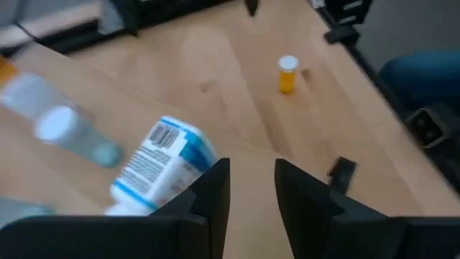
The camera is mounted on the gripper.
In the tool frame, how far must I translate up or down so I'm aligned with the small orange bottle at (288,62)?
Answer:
It's 35 millimetres up in the gripper's frame.
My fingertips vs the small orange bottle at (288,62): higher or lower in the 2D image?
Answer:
The fingertips are lower in the 2D image.
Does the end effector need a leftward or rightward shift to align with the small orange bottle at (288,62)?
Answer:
My answer: right.
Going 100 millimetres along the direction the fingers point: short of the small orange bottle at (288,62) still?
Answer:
Yep.
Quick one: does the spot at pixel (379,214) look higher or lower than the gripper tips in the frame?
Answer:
In the frame, the spot at pixel (379,214) appears lower than the gripper tips.
